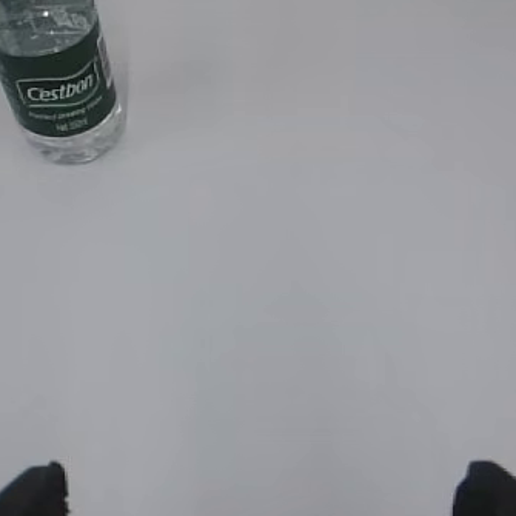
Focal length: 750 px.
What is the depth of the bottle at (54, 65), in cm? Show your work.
True size ≈ 5.6 cm
Opposite edges: (0, 82), (105, 51)
Size in the image = √((105 - 0)² + (82 - 51)²) = 109 px
Depth = focal length × true size / size in the image = 750 × 5.6 / 109 = 38.5 cm
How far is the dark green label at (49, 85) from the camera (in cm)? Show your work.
True size ≈ 5.4 cm
Opposite edges: (7, 92), (110, 75)
Size in the image = √((110 - 7)² + (92 - 75)²) = 104 px
Depth = focal length × true size / size in the image = 750 × 5.4 / 104 = 38.9 cm
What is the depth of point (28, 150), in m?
0.44
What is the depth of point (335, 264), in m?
0.40
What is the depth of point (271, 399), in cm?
36.2
